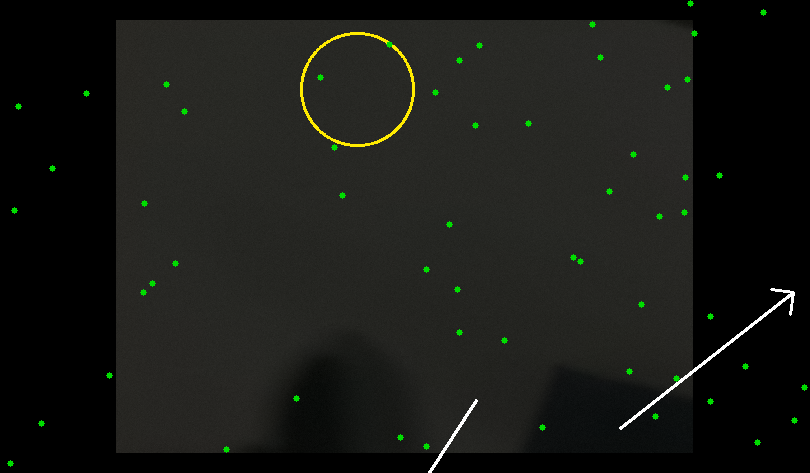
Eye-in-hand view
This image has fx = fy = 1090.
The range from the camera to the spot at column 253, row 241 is 65.7 cm.
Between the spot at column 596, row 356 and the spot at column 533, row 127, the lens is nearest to the spot at column 596, row 356.
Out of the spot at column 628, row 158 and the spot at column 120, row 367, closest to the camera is the spot at column 628, row 158.
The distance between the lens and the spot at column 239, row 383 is 61.0 cm.
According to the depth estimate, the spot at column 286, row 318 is 61.4 cm from the camera.
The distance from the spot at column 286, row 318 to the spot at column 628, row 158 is 20.8 cm.
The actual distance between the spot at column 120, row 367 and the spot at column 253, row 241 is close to 11.4 cm.
